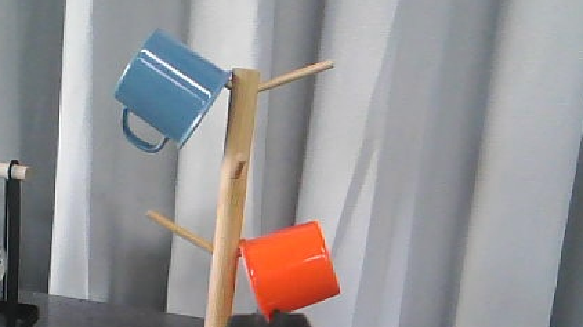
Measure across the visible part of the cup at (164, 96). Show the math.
Actual span ≈ 6.7 cm
Endpoints: (125, 69), (200, 121)
Span in pixels = √((200 − 125)² + (121 − 69)²) = 91 px
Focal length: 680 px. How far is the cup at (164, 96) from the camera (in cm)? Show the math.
Distance from the camera = focal length × actual span / span in pixels = 680 × 6.7 / 91 = 50.1 cm
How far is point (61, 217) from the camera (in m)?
0.750
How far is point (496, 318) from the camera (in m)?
0.709
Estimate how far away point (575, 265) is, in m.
0.701
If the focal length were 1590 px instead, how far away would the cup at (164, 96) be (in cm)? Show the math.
Distance from the camera = focal length × actual span / span in pixels = 1590 × 6.7 / 91 = 117.1 cm
